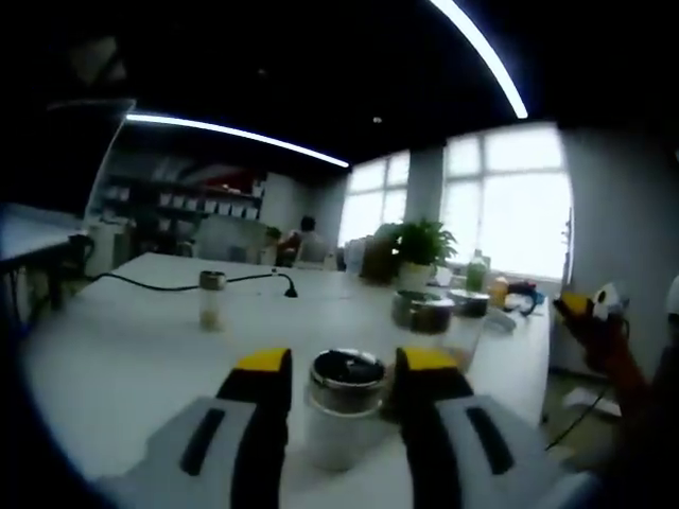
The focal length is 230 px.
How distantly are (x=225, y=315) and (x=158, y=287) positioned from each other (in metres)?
0.20

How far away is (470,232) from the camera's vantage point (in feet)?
7.76

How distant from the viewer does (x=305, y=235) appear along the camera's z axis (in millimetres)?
2822

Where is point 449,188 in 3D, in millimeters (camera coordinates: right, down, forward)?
(1397, -852, 2662)

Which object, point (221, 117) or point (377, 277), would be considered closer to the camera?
point (377, 277)

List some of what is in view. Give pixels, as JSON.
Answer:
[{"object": "white bench", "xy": [127, 360]}]

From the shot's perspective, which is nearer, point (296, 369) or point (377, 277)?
point (296, 369)

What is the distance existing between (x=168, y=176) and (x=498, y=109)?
244.24 inches

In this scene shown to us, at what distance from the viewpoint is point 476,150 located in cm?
229.1

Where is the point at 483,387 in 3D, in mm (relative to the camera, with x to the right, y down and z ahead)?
(181, 179, 208)

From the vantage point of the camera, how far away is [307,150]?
3646 mm

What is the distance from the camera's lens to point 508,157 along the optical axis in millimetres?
1919

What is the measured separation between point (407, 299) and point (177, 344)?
0.28 metres

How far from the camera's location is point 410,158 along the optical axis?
10.695 feet

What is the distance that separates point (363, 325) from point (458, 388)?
40.2cm

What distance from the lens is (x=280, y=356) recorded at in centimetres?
9.9

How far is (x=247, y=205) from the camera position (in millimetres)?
4747

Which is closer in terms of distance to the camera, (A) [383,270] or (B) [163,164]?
(A) [383,270]
